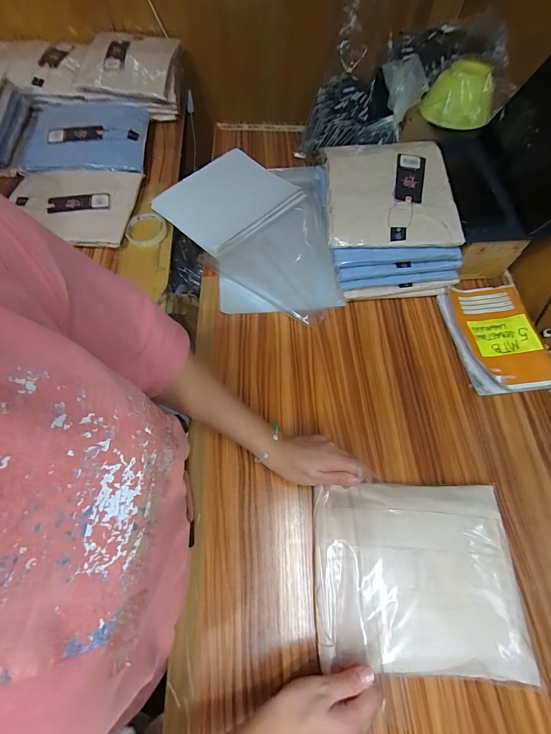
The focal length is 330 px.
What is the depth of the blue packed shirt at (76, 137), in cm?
77.2
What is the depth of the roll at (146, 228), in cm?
67.6
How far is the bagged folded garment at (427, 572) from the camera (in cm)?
40.6
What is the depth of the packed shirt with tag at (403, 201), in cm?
58.0
